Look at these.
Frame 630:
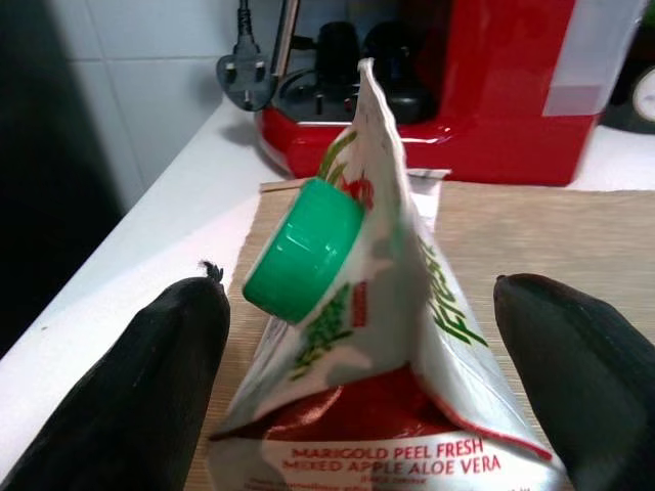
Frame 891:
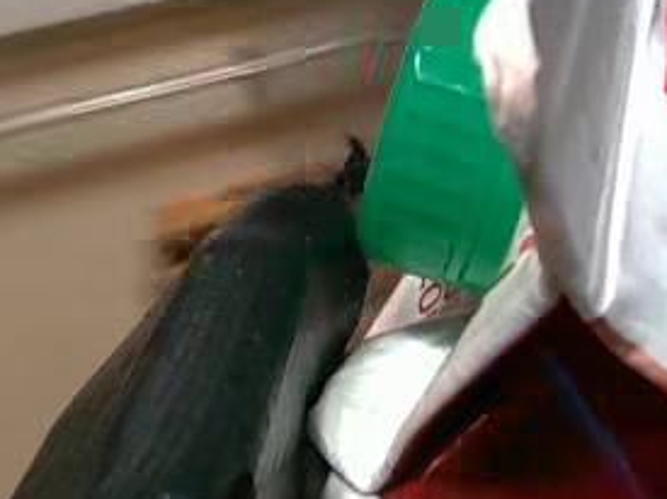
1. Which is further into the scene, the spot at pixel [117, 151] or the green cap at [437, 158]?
The spot at pixel [117, 151].
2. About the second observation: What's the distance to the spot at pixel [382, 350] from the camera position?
7.7 cm.
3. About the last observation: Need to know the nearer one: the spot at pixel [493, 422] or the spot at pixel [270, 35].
The spot at pixel [493, 422].
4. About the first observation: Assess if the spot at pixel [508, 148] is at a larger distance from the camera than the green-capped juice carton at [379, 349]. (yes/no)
Yes.
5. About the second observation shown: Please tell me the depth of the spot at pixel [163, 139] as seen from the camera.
60.4 cm.
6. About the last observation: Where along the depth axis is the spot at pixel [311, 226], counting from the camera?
8.1 cm.
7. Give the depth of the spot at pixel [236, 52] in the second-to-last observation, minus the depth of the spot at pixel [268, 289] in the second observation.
26.1 cm.
